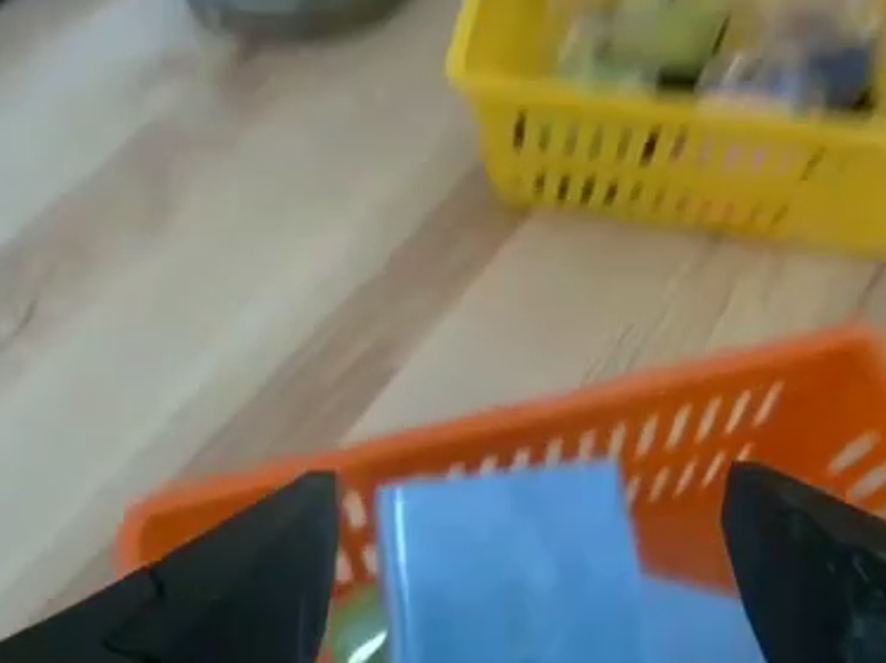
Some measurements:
Panning which way, right or left, would be sensible if you want the yellow basket near <837, 181> centred in the shot?
(A) right
(B) left

(A)

To move the yellow basket near <837, 181> to the centre of the picture, should it be slid left or right?
(A) left
(B) right

(A)

Would the orange basket near <806, 407> sit on the right once the photo is rotated through 180 degrees?
(A) yes
(B) no

(B)

